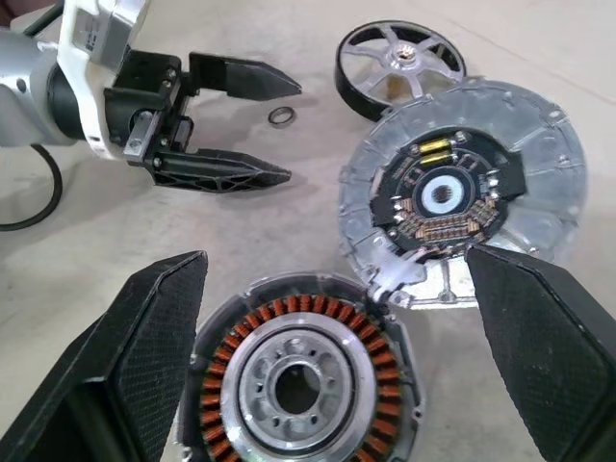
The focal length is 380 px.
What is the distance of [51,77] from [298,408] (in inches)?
8.22

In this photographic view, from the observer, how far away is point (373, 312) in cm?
15.4

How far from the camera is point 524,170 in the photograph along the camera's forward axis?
0.13m

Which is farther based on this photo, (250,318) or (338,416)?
(250,318)

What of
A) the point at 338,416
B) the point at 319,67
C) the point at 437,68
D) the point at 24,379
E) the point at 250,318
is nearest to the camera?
the point at 338,416

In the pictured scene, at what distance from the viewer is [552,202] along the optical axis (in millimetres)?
123

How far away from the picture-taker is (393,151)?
162 millimetres

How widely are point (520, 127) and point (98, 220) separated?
0.816 feet

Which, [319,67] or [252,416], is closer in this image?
[252,416]

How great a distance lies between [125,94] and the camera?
0.653ft

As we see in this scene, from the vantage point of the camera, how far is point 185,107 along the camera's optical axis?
0.812 ft

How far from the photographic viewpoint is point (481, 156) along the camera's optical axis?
143mm

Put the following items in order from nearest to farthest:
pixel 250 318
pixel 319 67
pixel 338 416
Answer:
pixel 338 416 → pixel 250 318 → pixel 319 67

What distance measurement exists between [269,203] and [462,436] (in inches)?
5.99

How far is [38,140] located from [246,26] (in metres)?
0.22

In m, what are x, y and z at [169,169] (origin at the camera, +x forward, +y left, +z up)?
(0.208, 0.074, 0.033)

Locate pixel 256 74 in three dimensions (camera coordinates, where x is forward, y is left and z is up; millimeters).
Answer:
(247, 31, 101)

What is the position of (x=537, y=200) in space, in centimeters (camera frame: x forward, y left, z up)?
(12.6, -7.8, 1.0)

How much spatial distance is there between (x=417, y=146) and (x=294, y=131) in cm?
12.2

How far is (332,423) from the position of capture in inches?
5.29

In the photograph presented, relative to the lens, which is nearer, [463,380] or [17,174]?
[463,380]

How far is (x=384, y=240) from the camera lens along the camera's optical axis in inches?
6.04

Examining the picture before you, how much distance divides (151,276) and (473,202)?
0.379 ft
